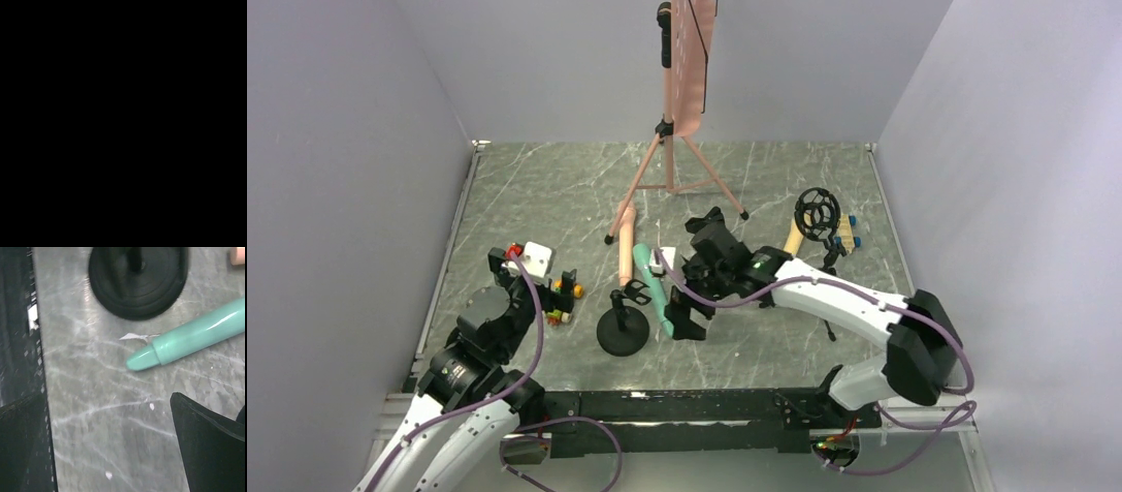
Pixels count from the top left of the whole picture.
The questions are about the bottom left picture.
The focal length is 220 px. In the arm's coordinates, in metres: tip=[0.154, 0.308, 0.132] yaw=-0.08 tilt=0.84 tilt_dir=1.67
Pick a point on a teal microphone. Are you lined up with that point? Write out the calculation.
Teal microphone: pixel (220, 323)
Spot straight below the gripper: (129, 378)
Gap right in the picture ≈ 0.095 m
Gap up in the picture ≈ 0.059 m
Picture right, in the arm's axes = (cos(yaw), sin(yaw)) = (cos(-0.08), sin(-0.08)) = (0.997, -0.080)
Picture up, in the arm's axes = (-sin(yaw), cos(yaw)) = (0.080, 0.997)
Move = gap right * picture right + gap up * picture up = 0.095 * (0.997, -0.080) + 0.059 * (0.080, 0.997) = (0.099, 0.051) m
Goal = tip + move = (0.154, 0.308) + (0.099, 0.051) = (0.253, 0.359) m
Length of the move = sqrt(0.099^2 + 0.051^2) = 0.111 m
Lined up (within 0.02 m)? 0.111 >= 0.02, so no
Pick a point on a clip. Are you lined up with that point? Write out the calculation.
Clip: pixel (138, 277)
Spot straight below the gripper: (129, 378)
Gap right in the picture ≈ 0.012 m
Gap up in the picture ≈ 0.113 m
Picture right, in the arm's axes = (cos(yaw), sin(yaw)) = (cos(-0.08), sin(-0.08)) = (0.997, -0.080)
Picture up, in the arm's axes = (-sin(yaw), cos(yaw)) = (0.080, 0.997)
Move = gap right * picture right + gap up * picture up = 0.012 * (0.997, -0.080) + 0.113 * (0.080, 0.997) = (0.021, 0.112) m
Goal = tip + move = (0.154, 0.308) + (0.021, 0.112) = (0.175, 0.420) m
Length of the move = sqrt(0.021^2 + 0.112^2) = 0.114 m
Lined up (within 0.02 m)? 0.114 >= 0.02, so no
